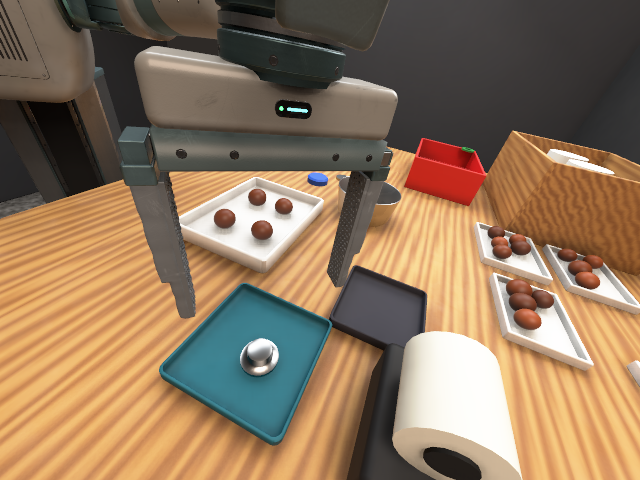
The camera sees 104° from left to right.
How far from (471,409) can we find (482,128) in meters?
1.888

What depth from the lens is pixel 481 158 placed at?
1.668 meters

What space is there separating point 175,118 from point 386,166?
0.439 ft

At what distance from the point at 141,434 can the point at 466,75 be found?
79.02 inches

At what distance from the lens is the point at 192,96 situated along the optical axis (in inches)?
4.18

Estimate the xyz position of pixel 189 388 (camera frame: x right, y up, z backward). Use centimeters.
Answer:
(-14.2, -16.1, -27.0)

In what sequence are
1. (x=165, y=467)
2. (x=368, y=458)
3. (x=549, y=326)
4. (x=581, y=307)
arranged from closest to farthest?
(x=368, y=458)
(x=165, y=467)
(x=549, y=326)
(x=581, y=307)

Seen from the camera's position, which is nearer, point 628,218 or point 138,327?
point 138,327

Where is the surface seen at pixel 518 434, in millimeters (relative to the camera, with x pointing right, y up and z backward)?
(240, -235, -300)

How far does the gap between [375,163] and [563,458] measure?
409 millimetres

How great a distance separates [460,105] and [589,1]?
62.3 centimetres

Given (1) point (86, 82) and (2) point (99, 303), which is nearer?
(2) point (99, 303)

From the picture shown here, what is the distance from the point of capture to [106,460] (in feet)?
0.754

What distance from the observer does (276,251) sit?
453mm

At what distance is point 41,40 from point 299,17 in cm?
77.1

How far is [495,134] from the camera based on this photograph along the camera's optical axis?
5.168 ft

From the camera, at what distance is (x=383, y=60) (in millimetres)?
1602

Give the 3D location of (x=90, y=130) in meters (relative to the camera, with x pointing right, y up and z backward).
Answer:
(-0.677, 0.323, -0.734)

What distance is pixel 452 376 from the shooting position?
0.609 feet

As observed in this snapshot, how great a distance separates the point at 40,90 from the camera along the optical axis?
0.522m

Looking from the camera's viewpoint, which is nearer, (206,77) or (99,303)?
(206,77)

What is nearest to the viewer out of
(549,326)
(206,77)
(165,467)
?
(206,77)

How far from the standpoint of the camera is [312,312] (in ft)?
1.228
